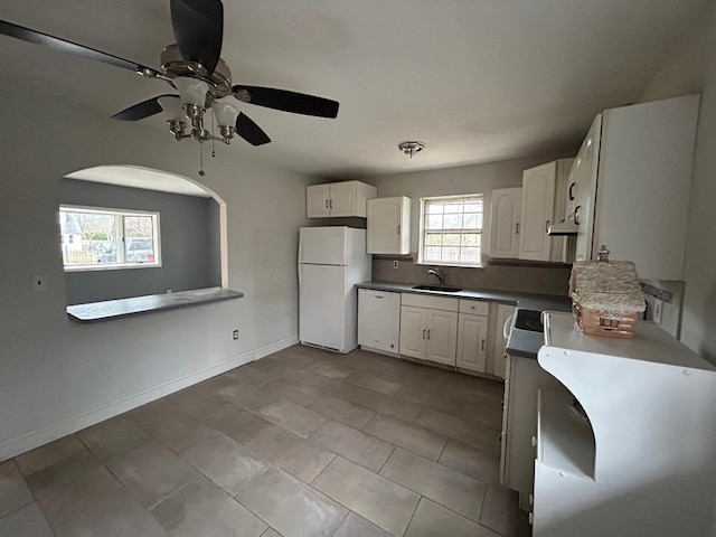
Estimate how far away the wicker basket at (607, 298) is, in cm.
107.1
